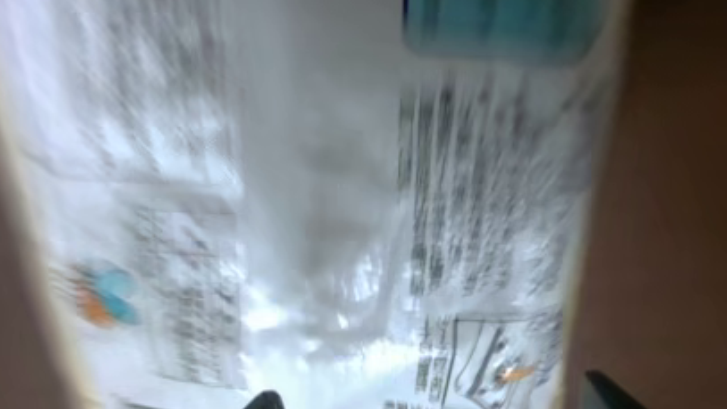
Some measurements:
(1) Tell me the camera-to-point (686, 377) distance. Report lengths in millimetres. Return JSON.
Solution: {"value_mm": 173}
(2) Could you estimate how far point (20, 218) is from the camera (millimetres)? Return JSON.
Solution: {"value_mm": 149}
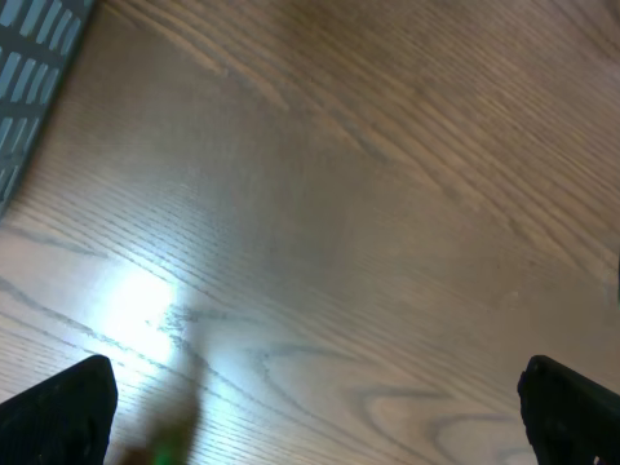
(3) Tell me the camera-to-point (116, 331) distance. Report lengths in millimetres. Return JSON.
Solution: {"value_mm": 371}
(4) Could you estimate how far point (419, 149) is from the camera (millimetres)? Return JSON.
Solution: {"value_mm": 387}
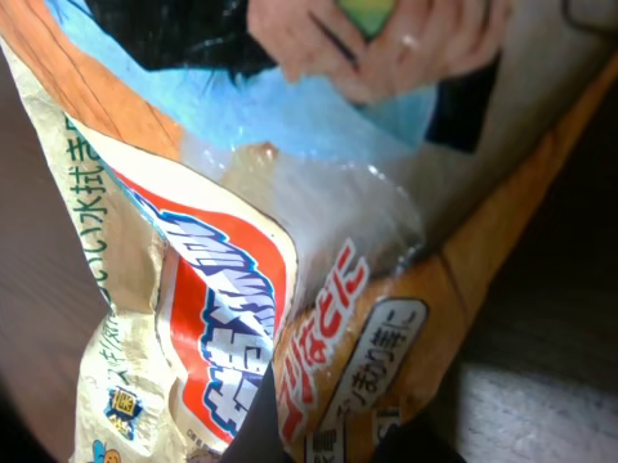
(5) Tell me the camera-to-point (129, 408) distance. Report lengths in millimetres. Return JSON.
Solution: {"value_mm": 166}
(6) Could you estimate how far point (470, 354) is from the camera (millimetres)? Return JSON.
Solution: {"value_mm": 89}
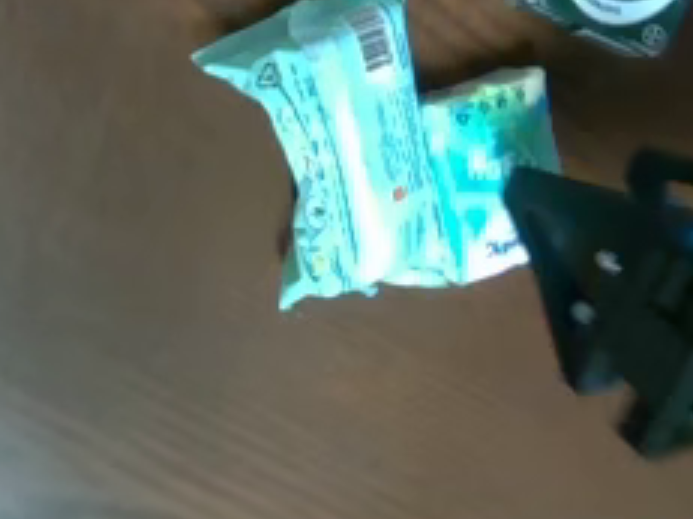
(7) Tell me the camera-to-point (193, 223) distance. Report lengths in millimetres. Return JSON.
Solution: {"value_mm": 381}
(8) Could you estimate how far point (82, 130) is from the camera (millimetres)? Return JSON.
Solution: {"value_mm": 356}
